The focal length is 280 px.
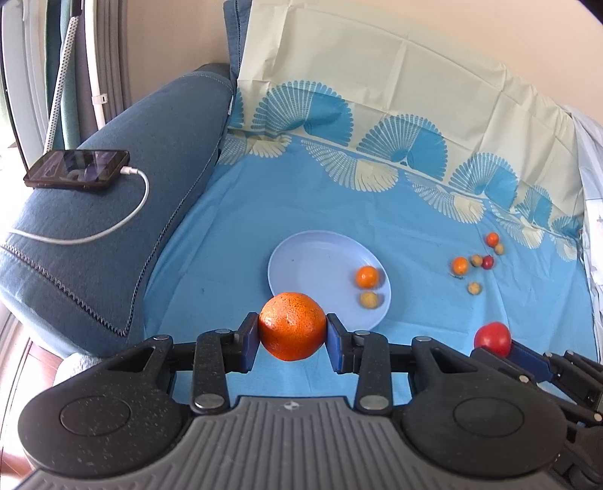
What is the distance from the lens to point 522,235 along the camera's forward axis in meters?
0.659

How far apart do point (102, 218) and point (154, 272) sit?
13.9 centimetres

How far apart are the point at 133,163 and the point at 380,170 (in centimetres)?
57.7

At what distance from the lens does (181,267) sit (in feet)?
1.334

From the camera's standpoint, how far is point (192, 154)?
46.0 cm

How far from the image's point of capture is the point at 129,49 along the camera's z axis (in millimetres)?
664

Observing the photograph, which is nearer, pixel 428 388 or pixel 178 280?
pixel 428 388

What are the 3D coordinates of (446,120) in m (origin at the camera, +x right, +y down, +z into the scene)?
(0.414, -0.361, 0.625)

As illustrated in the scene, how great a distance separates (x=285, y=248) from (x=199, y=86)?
44.1 cm

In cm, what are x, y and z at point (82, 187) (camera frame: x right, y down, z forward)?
(-25.0, -7.6, 25.5)

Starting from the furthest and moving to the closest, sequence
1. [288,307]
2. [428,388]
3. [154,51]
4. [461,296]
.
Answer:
[154,51], [461,296], [288,307], [428,388]

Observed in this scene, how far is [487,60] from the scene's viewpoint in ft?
1.629

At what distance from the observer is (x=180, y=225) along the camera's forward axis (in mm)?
441

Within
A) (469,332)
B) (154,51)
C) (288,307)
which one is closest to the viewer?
(288,307)

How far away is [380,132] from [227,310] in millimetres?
581

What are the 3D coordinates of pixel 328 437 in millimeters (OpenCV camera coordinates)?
(7, 39, 49)

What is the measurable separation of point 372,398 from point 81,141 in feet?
3.215

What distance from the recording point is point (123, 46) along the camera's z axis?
2.081ft

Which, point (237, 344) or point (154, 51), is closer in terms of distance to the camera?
point (237, 344)

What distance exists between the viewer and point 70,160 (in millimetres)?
273

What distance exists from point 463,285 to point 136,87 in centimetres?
118.2

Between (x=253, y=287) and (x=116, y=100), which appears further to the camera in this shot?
(x=116, y=100)

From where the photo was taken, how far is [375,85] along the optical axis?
0.591m
